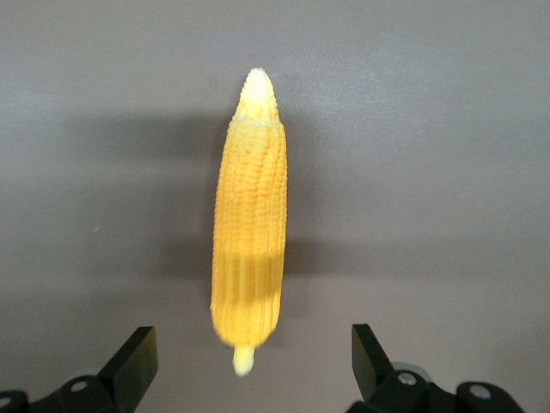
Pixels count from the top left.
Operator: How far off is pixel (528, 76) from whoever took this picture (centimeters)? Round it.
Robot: 22
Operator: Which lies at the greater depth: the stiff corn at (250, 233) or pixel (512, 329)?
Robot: pixel (512, 329)
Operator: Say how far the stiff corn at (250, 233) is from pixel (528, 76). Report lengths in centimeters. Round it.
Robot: 21
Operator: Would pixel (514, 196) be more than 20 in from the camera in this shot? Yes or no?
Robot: no
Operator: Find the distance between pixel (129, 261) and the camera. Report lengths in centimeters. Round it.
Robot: 26
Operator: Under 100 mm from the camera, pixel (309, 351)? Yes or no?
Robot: no
